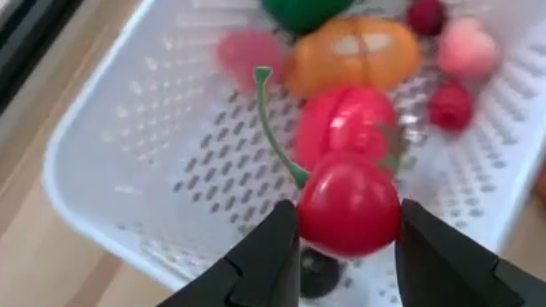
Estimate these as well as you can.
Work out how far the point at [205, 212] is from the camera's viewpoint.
23.1 cm
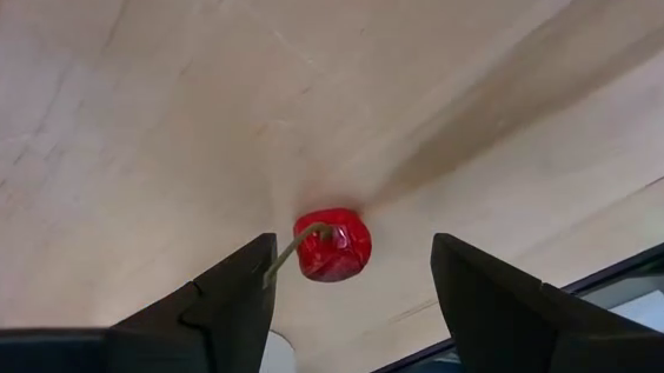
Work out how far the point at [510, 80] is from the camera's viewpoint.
8.8 cm
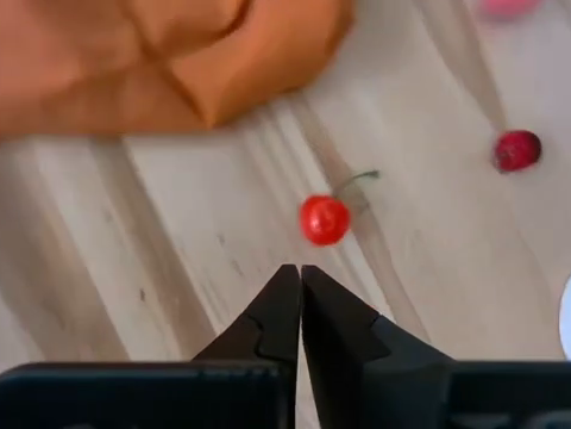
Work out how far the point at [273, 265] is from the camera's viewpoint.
20.7 cm
